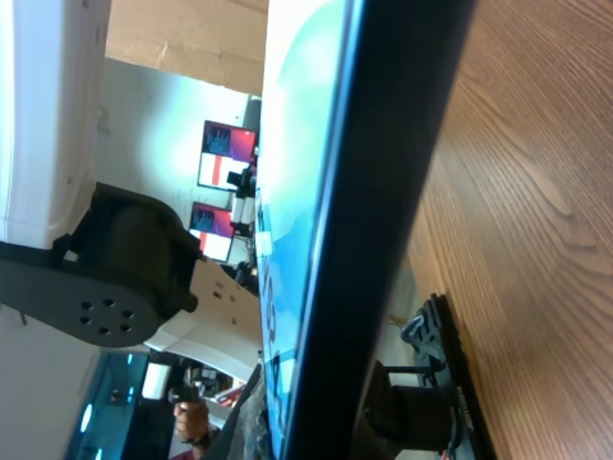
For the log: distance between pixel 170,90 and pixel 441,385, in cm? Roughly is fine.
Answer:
353
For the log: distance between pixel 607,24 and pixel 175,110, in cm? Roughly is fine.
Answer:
354
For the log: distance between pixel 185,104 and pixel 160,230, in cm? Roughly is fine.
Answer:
351
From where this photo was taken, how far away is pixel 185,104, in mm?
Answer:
3499
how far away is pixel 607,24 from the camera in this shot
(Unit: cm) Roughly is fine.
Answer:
36
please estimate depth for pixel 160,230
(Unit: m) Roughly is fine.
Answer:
0.29
